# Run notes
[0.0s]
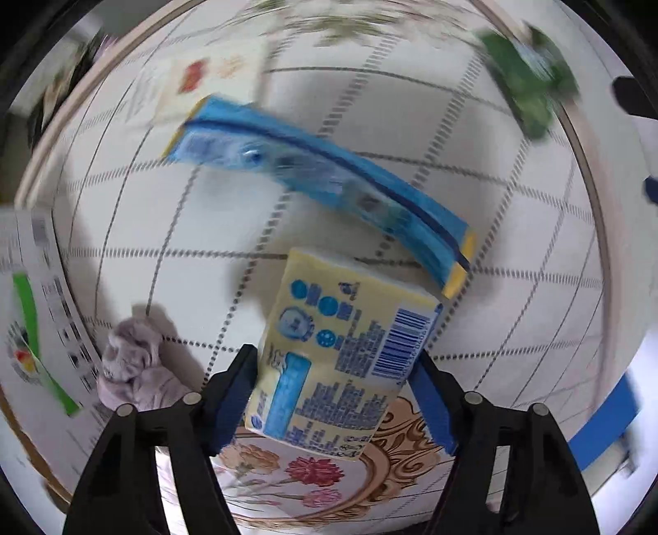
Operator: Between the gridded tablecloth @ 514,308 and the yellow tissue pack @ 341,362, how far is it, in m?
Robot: 0.127
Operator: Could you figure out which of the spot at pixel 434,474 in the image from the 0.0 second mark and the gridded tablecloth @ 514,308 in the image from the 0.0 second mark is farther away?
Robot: spot at pixel 434,474 in the image from the 0.0 second mark
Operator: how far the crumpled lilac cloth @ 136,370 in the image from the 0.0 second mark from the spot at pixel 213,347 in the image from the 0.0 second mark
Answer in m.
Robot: 0.063
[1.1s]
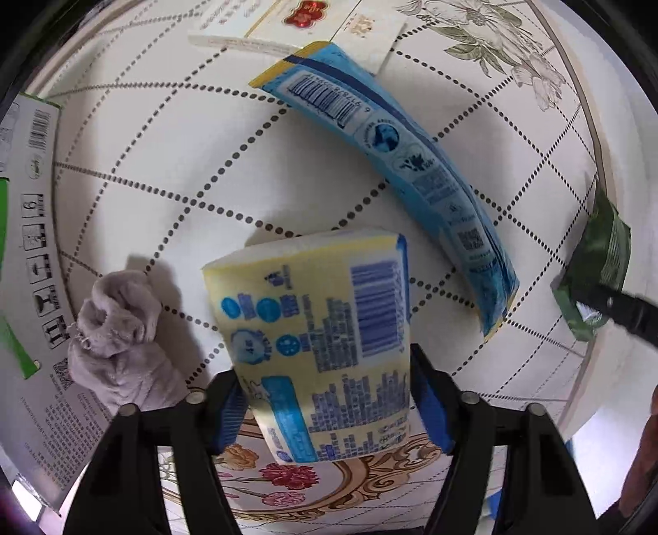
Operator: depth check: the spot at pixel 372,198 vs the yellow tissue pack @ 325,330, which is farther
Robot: spot at pixel 372,198
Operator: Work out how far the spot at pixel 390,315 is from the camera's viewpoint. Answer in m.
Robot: 0.078
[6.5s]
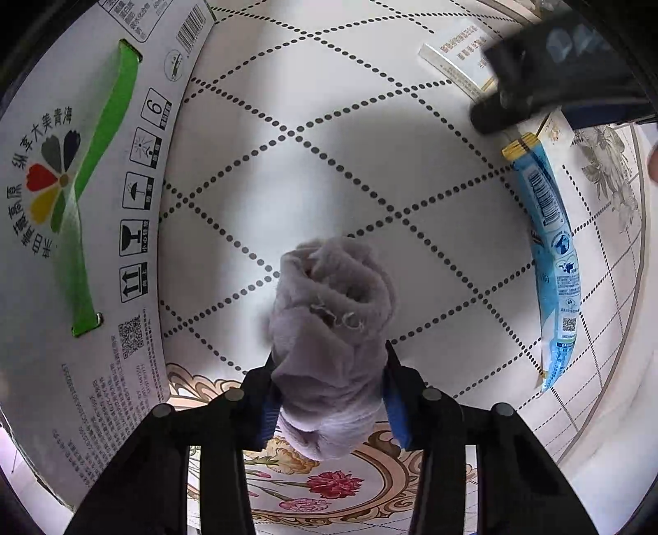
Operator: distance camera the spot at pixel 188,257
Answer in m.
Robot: 0.096
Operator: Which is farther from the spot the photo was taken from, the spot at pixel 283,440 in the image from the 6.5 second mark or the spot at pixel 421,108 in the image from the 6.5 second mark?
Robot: spot at pixel 283,440 in the image from the 6.5 second mark
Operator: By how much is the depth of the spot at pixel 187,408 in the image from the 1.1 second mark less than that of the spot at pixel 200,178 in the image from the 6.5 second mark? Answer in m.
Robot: 0.026
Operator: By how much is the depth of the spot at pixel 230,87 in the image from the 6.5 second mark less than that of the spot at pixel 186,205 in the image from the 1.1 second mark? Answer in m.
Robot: 0.020
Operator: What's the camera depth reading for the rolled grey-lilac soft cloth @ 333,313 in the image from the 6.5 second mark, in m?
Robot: 0.090
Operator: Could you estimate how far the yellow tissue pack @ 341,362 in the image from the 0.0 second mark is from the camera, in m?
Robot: 0.090
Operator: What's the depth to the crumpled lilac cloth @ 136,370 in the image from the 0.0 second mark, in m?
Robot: 0.123
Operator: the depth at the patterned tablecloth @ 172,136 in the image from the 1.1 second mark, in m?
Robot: 0.088
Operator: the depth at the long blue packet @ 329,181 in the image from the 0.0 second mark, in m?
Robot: 0.106
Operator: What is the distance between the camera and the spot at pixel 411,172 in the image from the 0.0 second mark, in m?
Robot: 0.120
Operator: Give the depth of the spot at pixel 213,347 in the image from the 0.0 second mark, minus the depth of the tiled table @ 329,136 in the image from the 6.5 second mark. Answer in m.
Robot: 0.052
